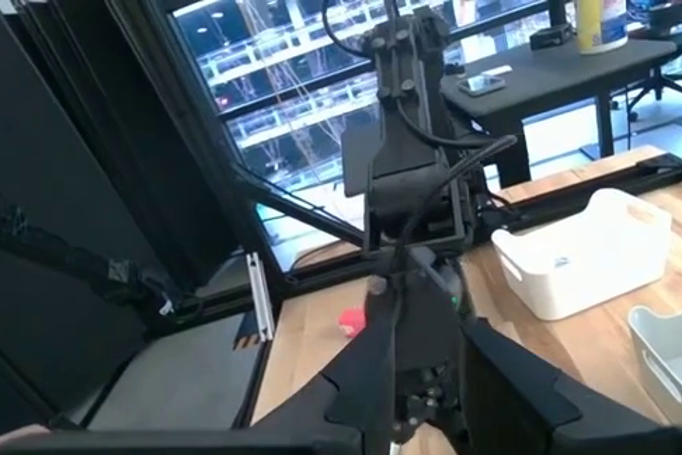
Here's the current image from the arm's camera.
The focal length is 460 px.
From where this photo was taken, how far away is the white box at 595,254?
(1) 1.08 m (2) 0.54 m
2
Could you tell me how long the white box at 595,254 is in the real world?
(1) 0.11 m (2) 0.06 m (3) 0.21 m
3
